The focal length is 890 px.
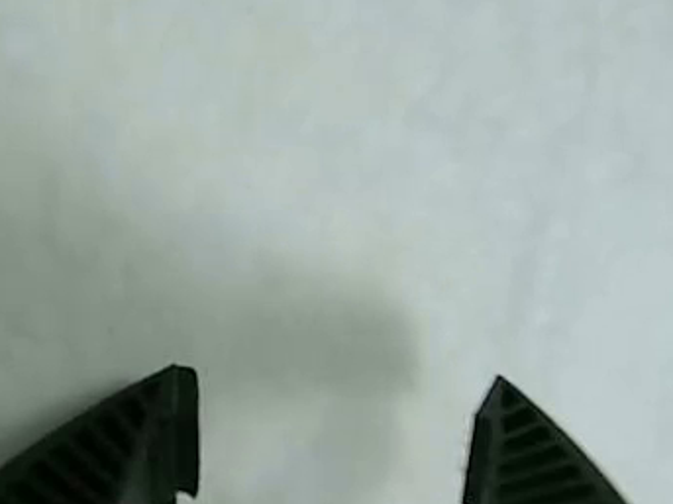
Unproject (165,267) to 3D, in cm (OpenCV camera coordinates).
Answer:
(-2.5, 0.2, 12.9)

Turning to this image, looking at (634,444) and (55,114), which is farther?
(634,444)

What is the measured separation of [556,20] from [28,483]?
0.105m

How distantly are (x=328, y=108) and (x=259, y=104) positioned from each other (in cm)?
1.1

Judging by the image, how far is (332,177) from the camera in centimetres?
13.6

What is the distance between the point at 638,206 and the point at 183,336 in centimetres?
7.6

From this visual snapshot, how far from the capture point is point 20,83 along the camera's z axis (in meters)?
0.119

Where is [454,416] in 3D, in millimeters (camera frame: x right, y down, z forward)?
(18, 26, 143)

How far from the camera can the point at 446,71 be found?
141 millimetres

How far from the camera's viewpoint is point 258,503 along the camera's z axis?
13.4cm

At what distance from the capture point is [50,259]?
123 millimetres

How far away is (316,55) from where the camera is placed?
5.30 inches

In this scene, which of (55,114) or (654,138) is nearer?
(55,114)

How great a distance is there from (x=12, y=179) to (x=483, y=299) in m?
0.074

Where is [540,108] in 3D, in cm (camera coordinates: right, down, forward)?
(3.2, -2.2, 14.6)

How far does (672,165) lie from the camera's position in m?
0.153

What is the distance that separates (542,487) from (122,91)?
76mm

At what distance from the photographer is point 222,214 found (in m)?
0.131

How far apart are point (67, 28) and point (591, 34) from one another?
0.081 metres

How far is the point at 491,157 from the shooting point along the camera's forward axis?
0.472ft
